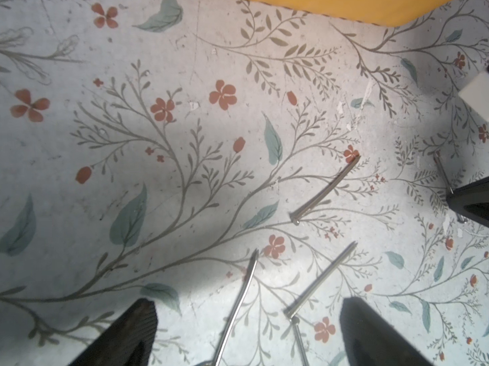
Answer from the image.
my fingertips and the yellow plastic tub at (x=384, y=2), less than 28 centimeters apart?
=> Yes.
